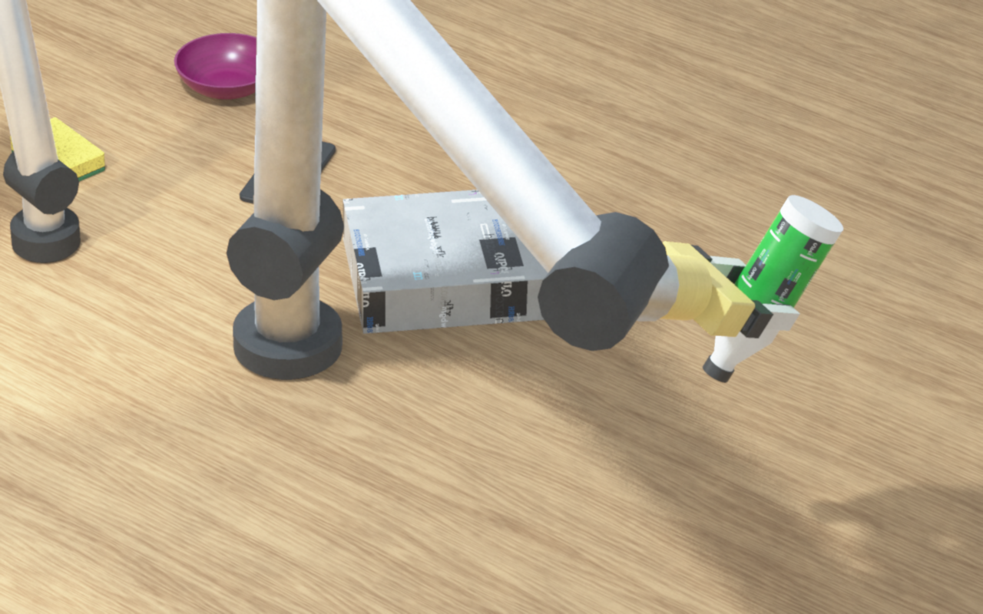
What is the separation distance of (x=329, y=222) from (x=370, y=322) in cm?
16.0

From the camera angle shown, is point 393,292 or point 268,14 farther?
point 393,292

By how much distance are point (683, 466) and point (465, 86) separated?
1.757ft

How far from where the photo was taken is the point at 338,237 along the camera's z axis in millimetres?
3212

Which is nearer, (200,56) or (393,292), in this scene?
(393,292)

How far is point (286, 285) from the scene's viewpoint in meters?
3.161

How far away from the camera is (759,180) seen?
3.576 metres

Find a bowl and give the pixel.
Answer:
[219,65]

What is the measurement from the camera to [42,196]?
3345 millimetres

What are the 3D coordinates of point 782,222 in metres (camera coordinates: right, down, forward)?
(0.287, -0.083, 2.920)

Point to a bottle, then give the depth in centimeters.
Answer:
[778, 274], 292.5 centimeters

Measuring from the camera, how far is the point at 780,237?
291.9 centimetres

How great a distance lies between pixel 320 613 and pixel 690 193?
861mm

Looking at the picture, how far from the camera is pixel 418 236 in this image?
11.034ft

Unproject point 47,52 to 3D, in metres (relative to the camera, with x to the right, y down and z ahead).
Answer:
(-0.565, -0.324, 3.776)

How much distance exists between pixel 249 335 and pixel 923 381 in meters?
0.741

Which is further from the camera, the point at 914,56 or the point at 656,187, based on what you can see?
the point at 914,56

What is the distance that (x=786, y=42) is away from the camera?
3839mm

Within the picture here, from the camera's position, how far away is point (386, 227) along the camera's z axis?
337.5 centimetres
